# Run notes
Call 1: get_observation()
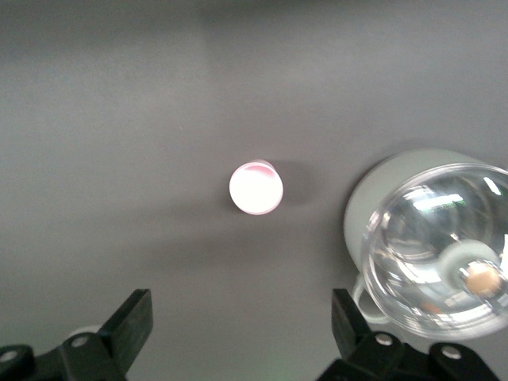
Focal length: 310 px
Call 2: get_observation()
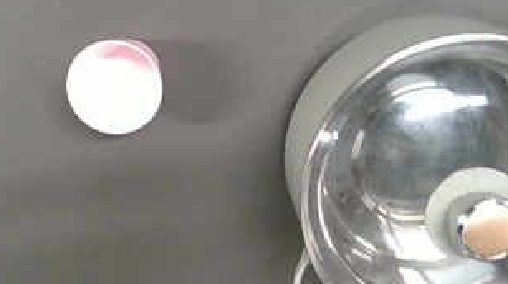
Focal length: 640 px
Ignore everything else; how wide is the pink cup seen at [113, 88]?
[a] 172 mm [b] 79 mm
[b]
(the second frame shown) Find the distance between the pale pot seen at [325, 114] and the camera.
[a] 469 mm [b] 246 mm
[a]
